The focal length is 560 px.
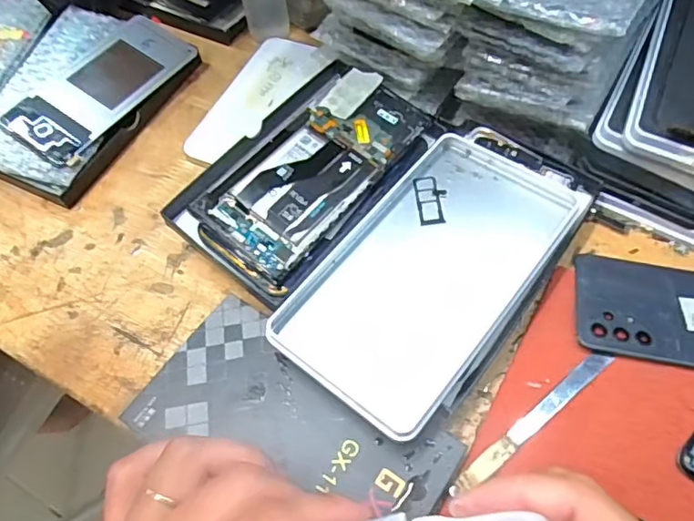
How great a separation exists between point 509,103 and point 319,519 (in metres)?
0.281

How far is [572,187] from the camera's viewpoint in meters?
0.355

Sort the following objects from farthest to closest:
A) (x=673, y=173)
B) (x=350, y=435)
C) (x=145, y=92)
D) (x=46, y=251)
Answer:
(x=145, y=92) → (x=46, y=251) → (x=673, y=173) → (x=350, y=435)

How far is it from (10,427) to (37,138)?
0.384 metres

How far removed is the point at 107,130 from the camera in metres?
0.413

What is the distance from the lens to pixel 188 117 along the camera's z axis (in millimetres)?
443

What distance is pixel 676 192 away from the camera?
14.32 inches

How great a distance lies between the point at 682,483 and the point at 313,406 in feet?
0.652

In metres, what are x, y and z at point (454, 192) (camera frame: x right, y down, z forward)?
(0.068, -0.043, 0.357)

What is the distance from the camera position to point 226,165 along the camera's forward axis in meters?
0.361

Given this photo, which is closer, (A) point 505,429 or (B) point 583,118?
(A) point 505,429

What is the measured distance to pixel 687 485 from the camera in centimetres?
29.1

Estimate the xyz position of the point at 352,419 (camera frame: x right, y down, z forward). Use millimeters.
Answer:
(3, 88, 310)

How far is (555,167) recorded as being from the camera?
36.8cm

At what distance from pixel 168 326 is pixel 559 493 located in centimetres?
25.2

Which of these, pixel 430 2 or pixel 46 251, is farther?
pixel 46 251

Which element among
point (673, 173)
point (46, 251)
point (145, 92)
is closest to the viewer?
point (673, 173)

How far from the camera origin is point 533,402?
319mm

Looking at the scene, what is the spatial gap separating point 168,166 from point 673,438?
37.6cm

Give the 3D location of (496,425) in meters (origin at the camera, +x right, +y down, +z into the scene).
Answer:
(0.084, 0.093, 0.314)

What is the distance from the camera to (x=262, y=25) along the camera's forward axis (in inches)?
18.30

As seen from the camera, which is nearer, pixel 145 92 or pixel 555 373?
pixel 555 373

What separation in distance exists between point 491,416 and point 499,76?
8.36 inches
